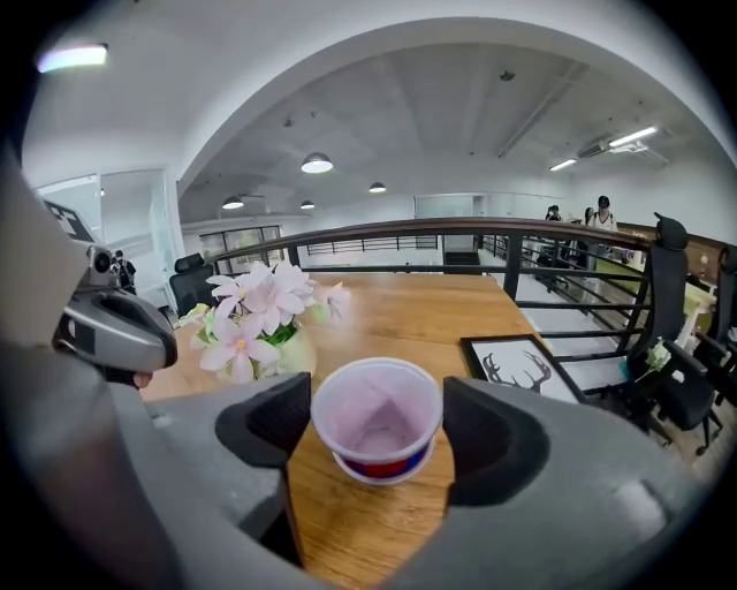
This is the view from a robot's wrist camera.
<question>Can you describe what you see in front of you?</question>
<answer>My gripper's jaws are around a small cup above a wooden table with pink flowers and a framed picture, in an open office with black railings, office chairs and a few people in the background.</answer>
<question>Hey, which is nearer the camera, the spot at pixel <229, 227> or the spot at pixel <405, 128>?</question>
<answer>the spot at pixel <405, 128></answer>
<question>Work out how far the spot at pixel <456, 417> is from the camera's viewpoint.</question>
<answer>0.07 metres</answer>
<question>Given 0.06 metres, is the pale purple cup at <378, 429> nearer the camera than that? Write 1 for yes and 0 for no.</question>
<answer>0</answer>
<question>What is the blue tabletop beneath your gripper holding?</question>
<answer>The tabletop isn't blue; it's brown wood, and it holds flowers and a framed picture.</answer>
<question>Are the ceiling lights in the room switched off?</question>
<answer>No, they're on.</answer>
